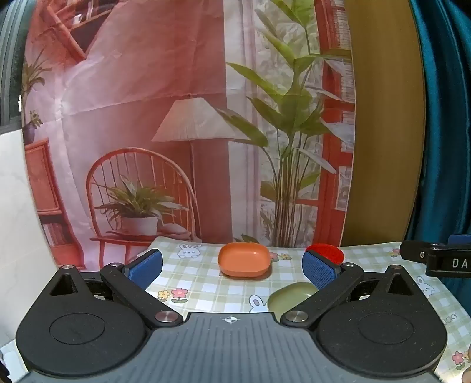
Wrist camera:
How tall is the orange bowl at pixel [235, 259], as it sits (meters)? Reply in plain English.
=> In this pose, the height of the orange bowl at pixel [235, 259] is 0.028m.
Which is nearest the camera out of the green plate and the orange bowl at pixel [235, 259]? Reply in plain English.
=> Comparing the green plate with the orange bowl at pixel [235, 259], the nearer to the camera is the green plate.
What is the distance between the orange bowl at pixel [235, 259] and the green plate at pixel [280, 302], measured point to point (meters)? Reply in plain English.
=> The segment joining the orange bowl at pixel [235, 259] and the green plate at pixel [280, 302] has a length of 0.217m.
